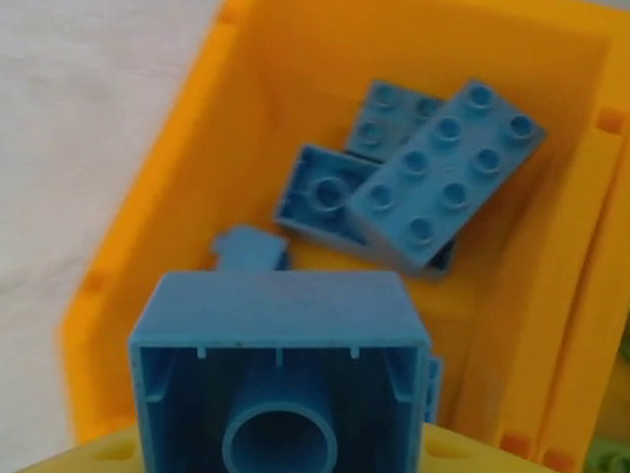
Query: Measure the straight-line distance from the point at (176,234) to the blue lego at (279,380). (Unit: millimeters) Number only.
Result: 121
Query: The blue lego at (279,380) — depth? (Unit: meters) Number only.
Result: 0.071
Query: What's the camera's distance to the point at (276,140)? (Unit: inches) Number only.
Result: 9.5
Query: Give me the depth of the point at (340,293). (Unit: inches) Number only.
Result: 3.0
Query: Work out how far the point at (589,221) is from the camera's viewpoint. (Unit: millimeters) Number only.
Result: 155
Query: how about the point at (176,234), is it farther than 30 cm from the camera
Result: no
